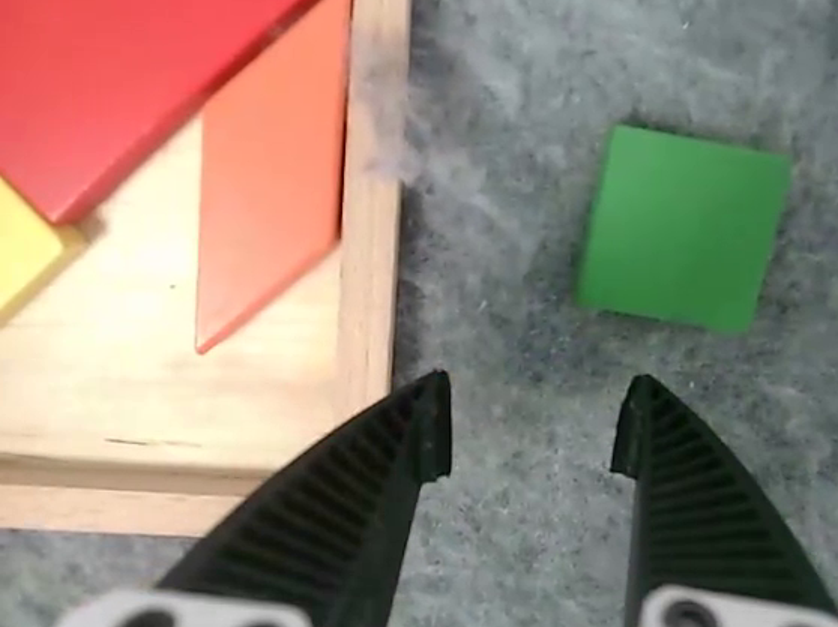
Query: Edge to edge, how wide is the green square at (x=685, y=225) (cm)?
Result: I'd say 4cm.
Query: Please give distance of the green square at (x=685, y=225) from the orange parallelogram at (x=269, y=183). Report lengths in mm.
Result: Somewhere around 85mm.
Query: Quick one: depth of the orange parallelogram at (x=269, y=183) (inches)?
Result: Estimated at 5in.
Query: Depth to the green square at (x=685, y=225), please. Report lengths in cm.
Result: Roughly 14cm.
